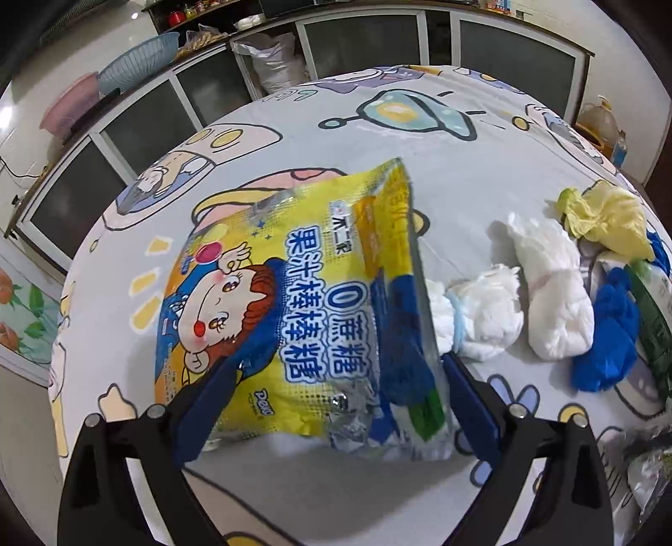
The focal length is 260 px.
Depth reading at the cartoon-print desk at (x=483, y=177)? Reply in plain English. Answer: From the lens, the cartoon-print desk at (x=483, y=177) is about 17.8 cm away.
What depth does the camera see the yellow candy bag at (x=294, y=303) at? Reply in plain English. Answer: The range from the camera to the yellow candy bag at (x=294, y=303) is 12.6 cm.
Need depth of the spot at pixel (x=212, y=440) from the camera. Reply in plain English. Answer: The z-distance from the camera to the spot at pixel (x=212, y=440) is 11.1 cm.
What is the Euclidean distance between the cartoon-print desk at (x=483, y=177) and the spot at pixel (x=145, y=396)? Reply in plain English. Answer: A straight line from the cartoon-print desk at (x=483, y=177) to the spot at pixel (x=145, y=396) would be 30.9 cm long.
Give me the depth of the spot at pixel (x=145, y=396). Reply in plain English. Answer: The range from the camera to the spot at pixel (x=145, y=396) is 12.9 cm.
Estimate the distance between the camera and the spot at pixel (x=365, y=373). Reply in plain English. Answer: From the lens, the spot at pixel (x=365, y=373) is about 9.8 cm away.
